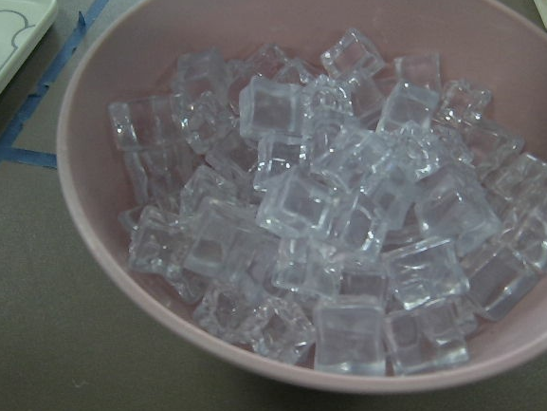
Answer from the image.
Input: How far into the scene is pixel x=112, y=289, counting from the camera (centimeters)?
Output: About 22.0cm
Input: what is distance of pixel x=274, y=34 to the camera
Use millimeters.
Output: About 235mm
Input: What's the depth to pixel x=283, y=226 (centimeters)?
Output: About 16.5cm
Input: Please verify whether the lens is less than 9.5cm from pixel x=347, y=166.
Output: No
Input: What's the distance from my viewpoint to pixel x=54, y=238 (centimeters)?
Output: About 23.4cm
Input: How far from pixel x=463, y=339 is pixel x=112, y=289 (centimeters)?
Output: About 16.1cm
